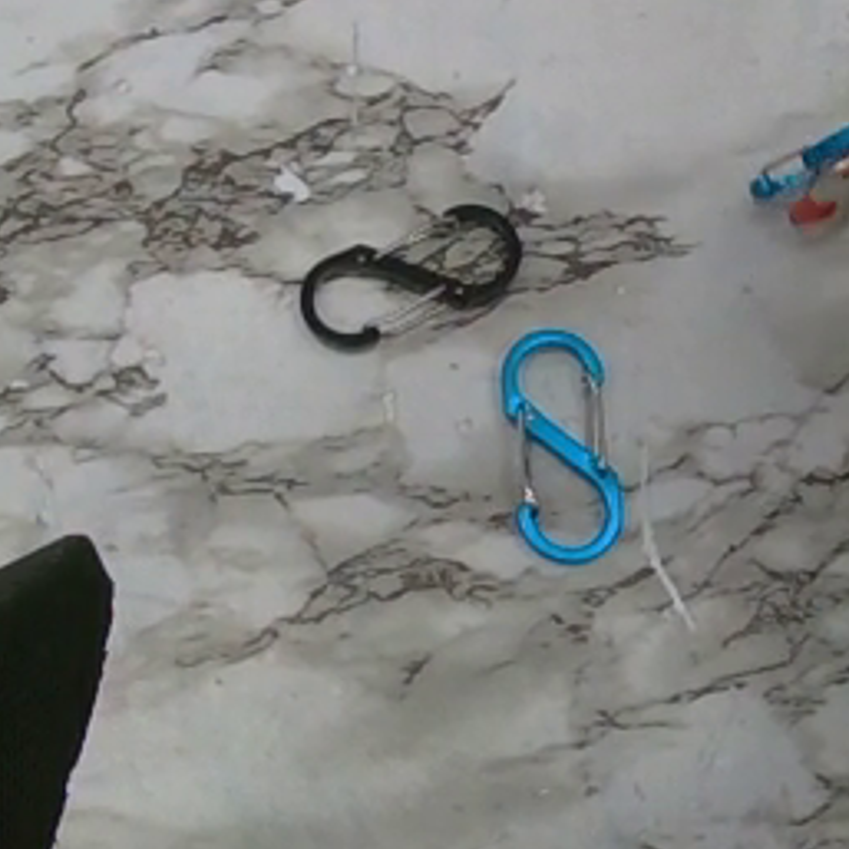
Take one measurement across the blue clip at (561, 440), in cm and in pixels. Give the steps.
True span ~ 5.2 cm
Edge pixels: (549, 330), (576, 563)
Apparent span = sqrt((576 - 549)**2 + (563 - 330)**2) = 235 px
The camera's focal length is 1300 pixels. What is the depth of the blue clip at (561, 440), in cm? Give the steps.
Distance from the camera = focal length * true span / apparent span = 1300 * 5.2 / 235 = 28.8 cm
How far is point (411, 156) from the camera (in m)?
0.301
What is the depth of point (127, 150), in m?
0.294
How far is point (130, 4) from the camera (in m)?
0.304
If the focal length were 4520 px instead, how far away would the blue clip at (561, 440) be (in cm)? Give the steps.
Distance from the camera = focal length * true span / apparent span = 4520 * 5.2 / 235 = 100.0 cm
